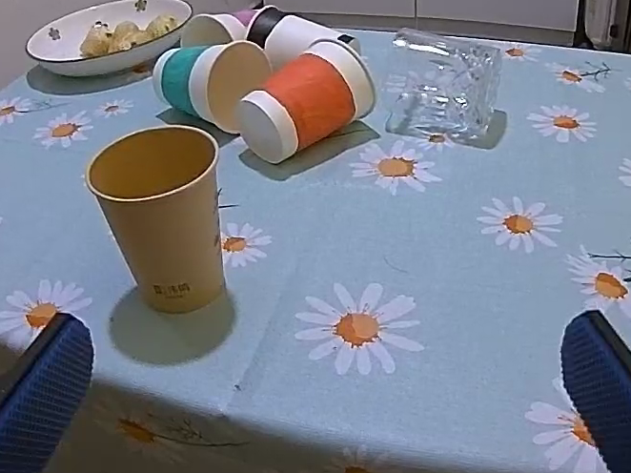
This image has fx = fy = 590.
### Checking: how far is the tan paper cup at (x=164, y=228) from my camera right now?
28 cm.

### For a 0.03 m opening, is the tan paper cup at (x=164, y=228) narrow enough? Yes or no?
No.

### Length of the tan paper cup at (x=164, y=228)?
10 cm.

